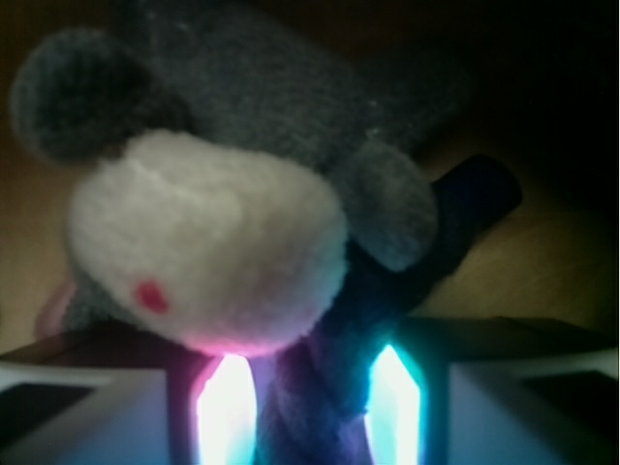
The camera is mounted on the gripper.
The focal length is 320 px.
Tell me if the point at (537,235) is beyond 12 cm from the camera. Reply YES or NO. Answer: NO
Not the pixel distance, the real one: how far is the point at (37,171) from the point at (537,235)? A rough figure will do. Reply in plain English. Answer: They're about 10 cm apart.
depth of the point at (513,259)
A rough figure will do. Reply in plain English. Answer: Its depth is about 6 cm.
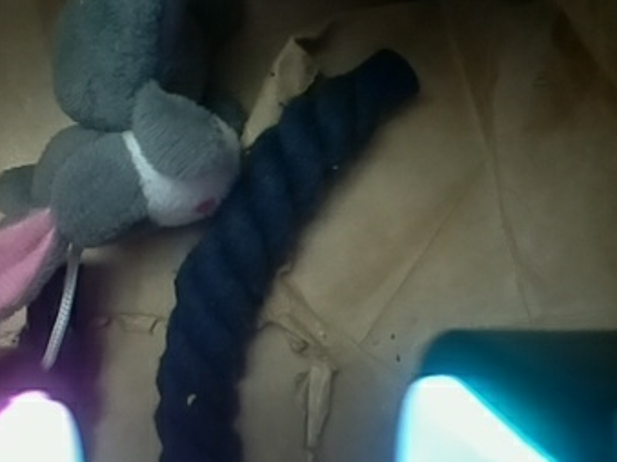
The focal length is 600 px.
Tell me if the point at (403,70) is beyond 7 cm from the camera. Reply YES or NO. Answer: YES
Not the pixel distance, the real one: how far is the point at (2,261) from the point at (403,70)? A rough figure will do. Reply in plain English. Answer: They're about 9 cm apart.
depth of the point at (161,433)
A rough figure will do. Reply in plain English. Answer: Its depth is about 13 cm.
